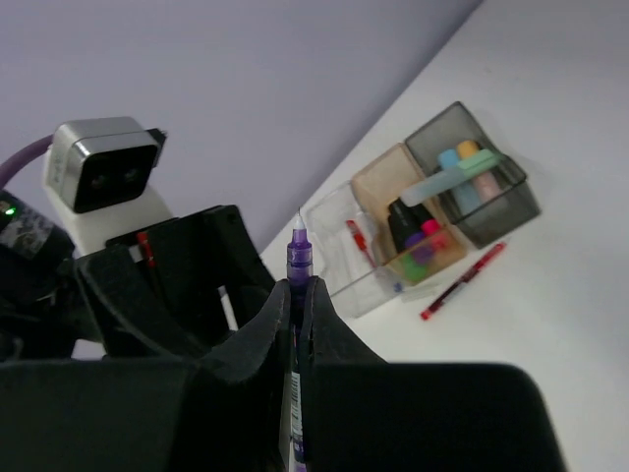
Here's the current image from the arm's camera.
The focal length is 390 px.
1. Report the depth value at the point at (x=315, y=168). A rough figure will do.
69 cm
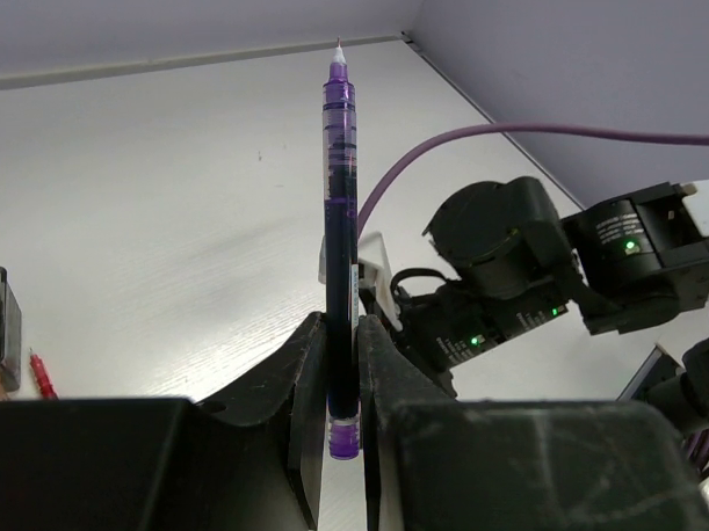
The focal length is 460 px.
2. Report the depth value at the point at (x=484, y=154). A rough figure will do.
76 cm
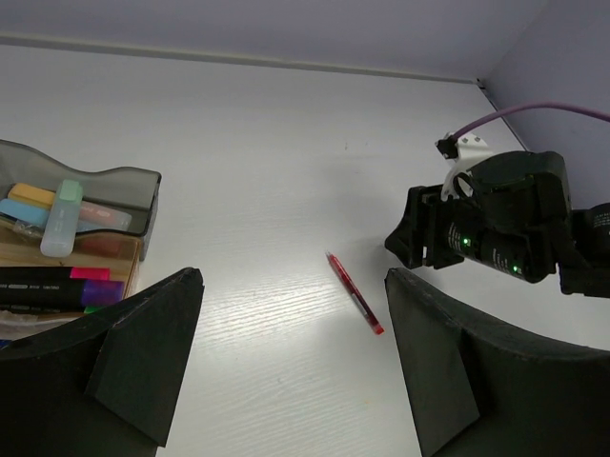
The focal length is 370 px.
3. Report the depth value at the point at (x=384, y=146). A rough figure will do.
64 cm
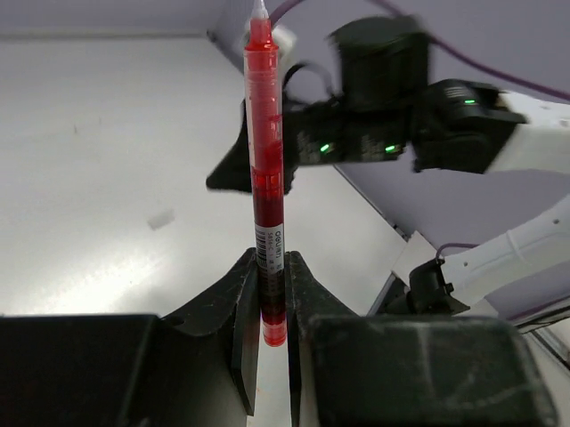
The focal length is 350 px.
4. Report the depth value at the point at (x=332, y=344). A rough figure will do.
3 cm
